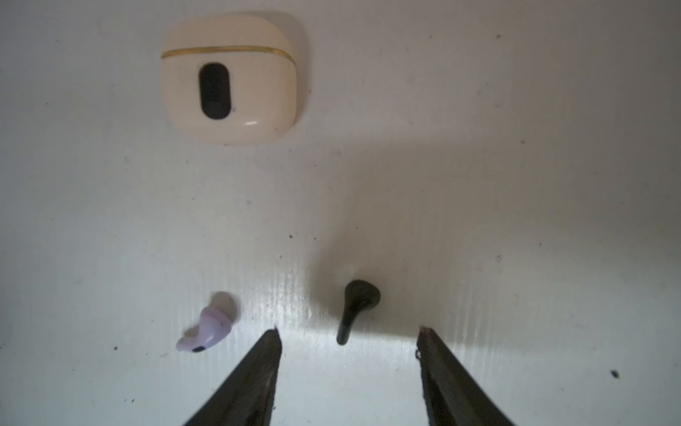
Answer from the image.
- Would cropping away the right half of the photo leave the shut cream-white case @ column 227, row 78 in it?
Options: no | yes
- yes
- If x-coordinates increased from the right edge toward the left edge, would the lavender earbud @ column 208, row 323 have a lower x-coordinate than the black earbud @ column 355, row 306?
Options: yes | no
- no
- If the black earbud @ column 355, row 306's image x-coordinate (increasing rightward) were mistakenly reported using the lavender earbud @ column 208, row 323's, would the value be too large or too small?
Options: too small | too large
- too small
